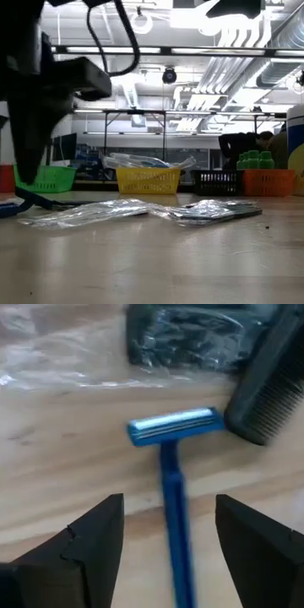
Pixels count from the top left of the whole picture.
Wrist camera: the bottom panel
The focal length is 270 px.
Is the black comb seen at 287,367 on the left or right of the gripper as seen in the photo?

Right.

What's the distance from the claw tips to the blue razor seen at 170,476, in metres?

0.017 m.

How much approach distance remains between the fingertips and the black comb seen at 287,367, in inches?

0.8 in.

